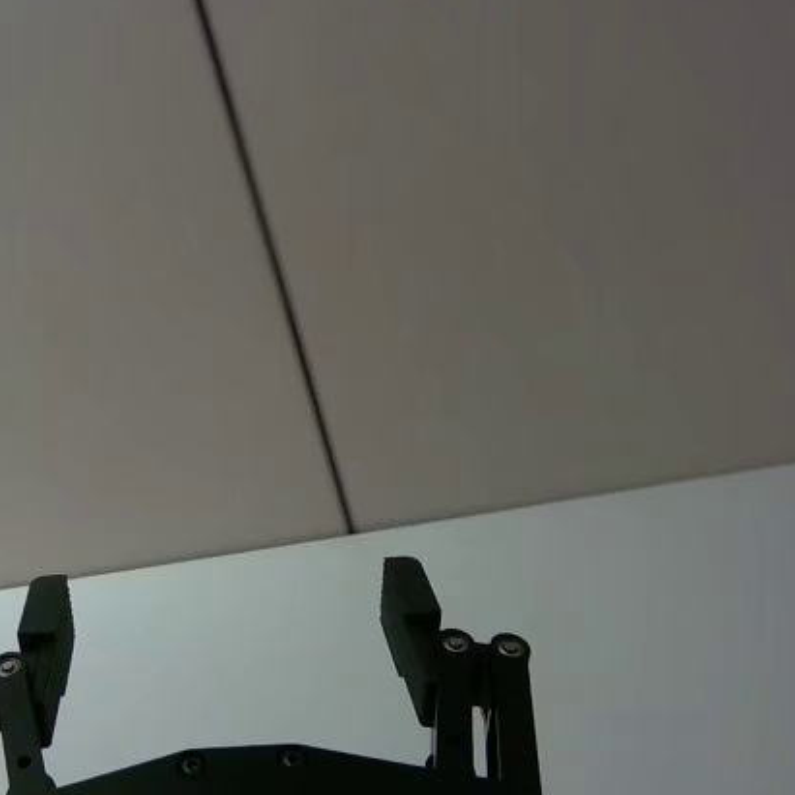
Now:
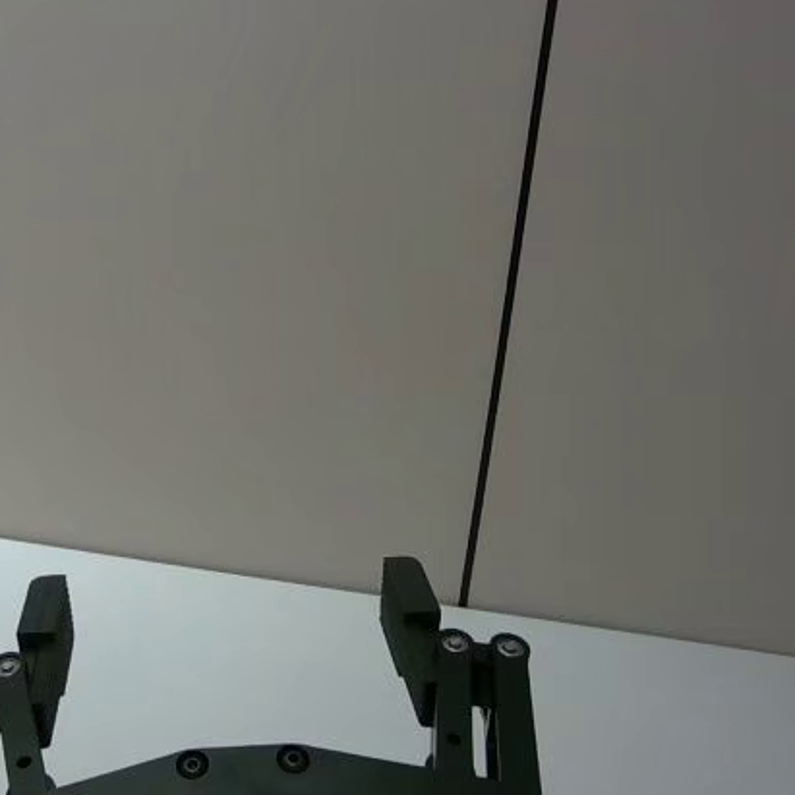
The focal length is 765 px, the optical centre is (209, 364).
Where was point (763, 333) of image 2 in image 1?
[493, 197]
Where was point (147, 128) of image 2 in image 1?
out of view
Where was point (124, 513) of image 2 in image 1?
[30, 544]
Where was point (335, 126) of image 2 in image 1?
[54, 141]
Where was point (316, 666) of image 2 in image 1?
[207, 632]
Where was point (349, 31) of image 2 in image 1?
[29, 55]
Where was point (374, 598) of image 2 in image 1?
[264, 553]
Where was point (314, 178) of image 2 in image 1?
[56, 193]
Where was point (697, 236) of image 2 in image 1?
[396, 130]
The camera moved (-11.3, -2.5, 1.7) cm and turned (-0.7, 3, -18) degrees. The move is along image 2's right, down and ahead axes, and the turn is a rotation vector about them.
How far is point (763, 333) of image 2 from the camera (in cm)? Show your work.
Match in image 1: (493, 197)
Lens distortion: small
Without the rotation = (493, 197) rotated by (0.7, -3, 18) degrees = (488, 279)
Disparity in x = 488 - 763 = -275 px
Pixels from centre = 488 - 209 = 279 px
Depth = (focal length * move right - pixels from centre * move ahead) / disparity = (765 * (-11.3) - 279 * 1.7) / (-275) = (-8644.5 - 474.3) / (-275) = -9118.8 / (-275) = 33.2 cm
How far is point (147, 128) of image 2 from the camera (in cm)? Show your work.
Match in image 1: out of view, so can't triangulate
Depth: about 36.5 cm
